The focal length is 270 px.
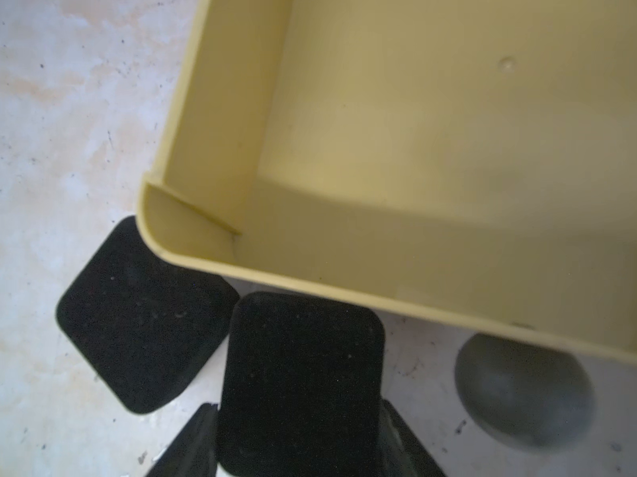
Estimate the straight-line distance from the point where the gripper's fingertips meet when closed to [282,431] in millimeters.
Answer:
18

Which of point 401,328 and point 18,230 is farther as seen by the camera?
point 18,230

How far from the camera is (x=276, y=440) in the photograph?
0.074 metres

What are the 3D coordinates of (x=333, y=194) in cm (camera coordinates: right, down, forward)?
(0.6, -1.7, 11.6)

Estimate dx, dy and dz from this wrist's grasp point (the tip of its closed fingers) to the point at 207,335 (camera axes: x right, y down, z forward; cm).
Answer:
(-3.2, -2.2, 0.1)

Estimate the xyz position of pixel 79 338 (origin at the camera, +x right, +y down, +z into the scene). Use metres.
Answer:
(-0.091, 0.035, 0.091)

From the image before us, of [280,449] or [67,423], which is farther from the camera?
[67,423]

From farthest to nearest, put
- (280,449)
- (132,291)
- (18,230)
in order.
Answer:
(18,230)
(132,291)
(280,449)

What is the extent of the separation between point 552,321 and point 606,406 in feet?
0.099

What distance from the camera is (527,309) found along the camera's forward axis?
10.4 centimetres

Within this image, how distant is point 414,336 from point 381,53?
11.3cm

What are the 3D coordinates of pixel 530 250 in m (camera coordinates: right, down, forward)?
(0.078, 0.004, 0.108)

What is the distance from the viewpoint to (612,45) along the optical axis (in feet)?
0.380

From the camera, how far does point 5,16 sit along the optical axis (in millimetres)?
148

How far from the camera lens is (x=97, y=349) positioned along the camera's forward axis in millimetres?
91

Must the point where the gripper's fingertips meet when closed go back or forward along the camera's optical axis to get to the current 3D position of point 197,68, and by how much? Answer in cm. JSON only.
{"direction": "back", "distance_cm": 2.3}

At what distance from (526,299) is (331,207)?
79mm

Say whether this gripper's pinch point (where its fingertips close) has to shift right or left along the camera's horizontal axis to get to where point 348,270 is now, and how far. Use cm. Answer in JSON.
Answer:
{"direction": "right", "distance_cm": 2.0}

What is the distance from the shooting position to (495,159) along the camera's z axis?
114 millimetres

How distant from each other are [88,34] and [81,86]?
0.029 m

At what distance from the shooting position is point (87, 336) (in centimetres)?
9.1

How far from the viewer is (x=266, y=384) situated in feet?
0.254

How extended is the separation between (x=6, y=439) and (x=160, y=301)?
0.357 ft

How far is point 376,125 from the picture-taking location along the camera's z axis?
4.72 inches

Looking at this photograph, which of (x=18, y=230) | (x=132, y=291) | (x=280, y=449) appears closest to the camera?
(x=280, y=449)

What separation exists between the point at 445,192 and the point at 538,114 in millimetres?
45
